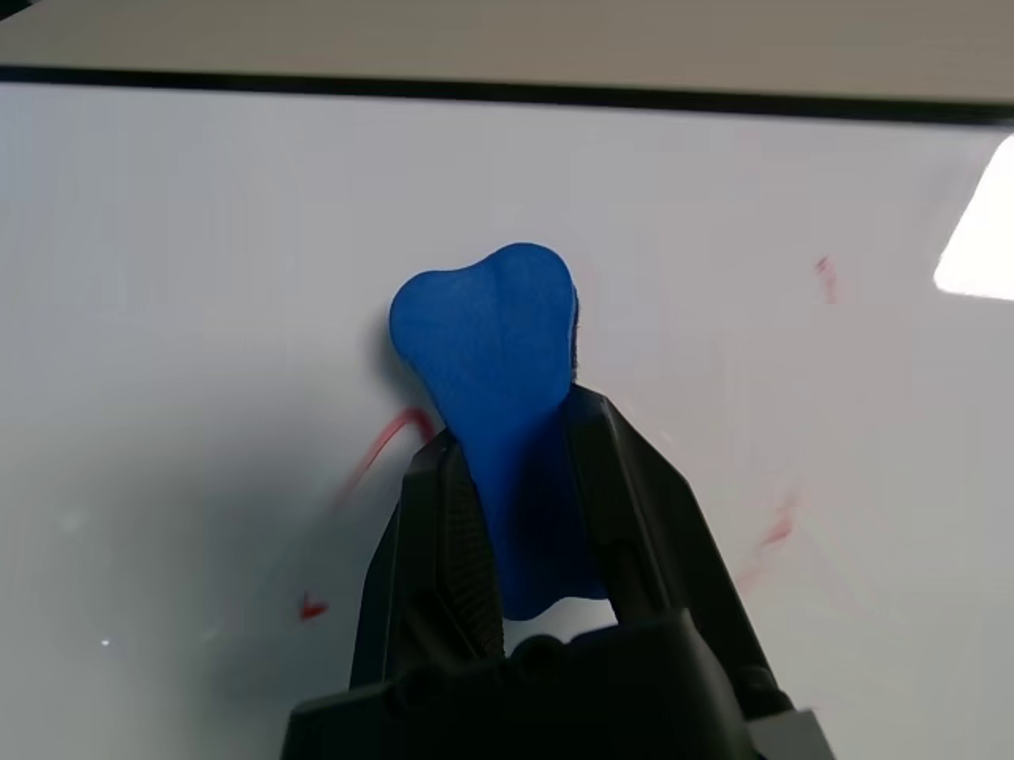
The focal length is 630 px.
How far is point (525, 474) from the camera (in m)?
0.124
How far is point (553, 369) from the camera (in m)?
0.125
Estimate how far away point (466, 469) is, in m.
0.121
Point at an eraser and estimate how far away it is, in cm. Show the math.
Location: (493, 415)
Opposite edges: (467, 266), (575, 596)
Size in pixels = √((575 − 467)² + (596 − 266)²) = 347 px
Actual size ≈ 7.3 cm
Distance from the camera = focal length × actual size ÷ size in pixels = 630 × 7.3 ÷ 347 = 13.3 cm
